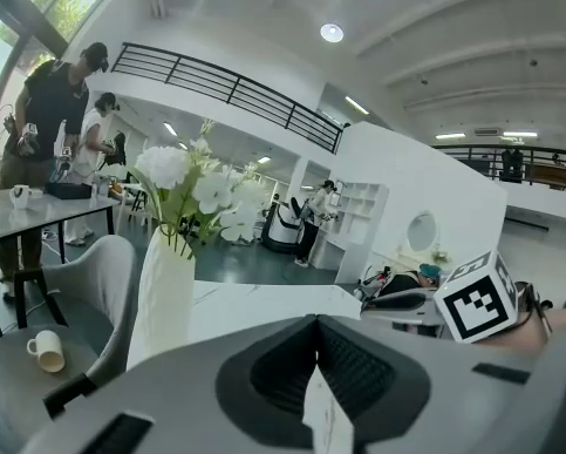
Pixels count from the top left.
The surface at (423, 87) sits 140 inches from the camera.
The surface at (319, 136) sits 173 inches from the camera.
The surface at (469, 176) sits 60 inches from the camera.
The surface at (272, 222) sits 148 inches from the camera.
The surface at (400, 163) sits 101 inches from the camera.
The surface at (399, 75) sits 142 inches from the camera.
